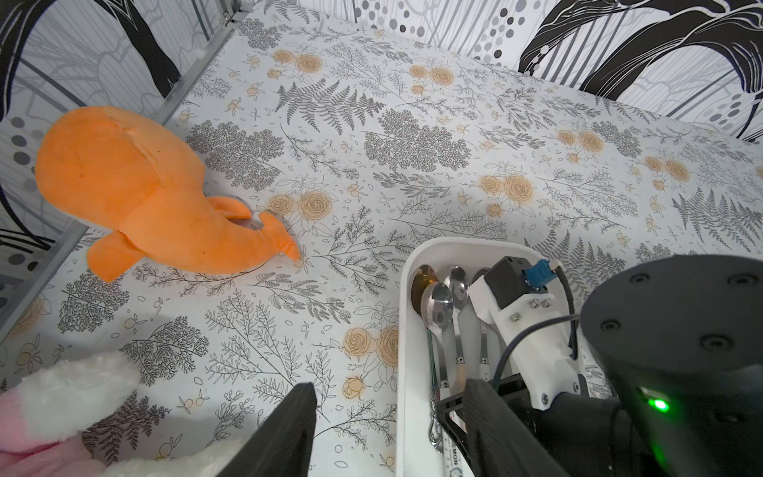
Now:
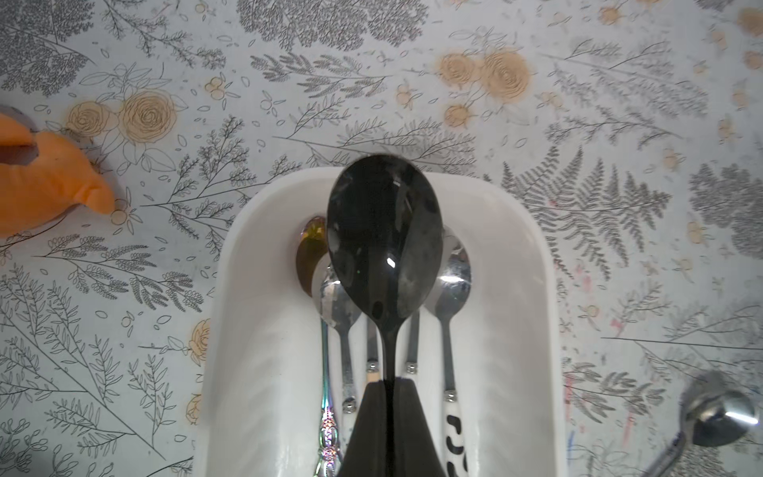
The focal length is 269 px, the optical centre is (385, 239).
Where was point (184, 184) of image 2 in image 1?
[337, 244]
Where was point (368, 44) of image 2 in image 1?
[439, 169]
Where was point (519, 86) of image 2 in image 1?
[527, 195]
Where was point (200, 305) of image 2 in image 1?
[349, 319]
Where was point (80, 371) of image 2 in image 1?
[275, 360]
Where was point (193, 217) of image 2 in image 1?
[343, 264]
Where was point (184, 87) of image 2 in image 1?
[335, 189]
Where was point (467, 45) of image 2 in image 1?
[494, 171]
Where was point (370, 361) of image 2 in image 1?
[458, 357]
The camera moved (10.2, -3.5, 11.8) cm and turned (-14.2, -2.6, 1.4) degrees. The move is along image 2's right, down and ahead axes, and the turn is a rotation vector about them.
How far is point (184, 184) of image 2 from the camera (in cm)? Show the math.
Same point in image 1: (337, 244)
Lens distortion: small
With the camera's turn undone = (337, 244) rotated by (14.2, 2.6, -1.4) degrees = (348, 177)
Shift in x = 348 − 184 = 164 px
Pixels from centre = 348 − 385 = -37 px
Depth = (focal length × move right − pixels from centre × move ahead) / shift = (269 × 10.2 − (-37) × 11.8) / 164 = (2743.8 − (-436.6)) / 164 = 3180.4 / 164 = 19.4 cm
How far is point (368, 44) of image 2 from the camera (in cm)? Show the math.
Same point in image 1: (439, 169)
Lens distortion: small, but non-square pixels can throw off triangulation
Estimated depth ≈ 21.8 cm
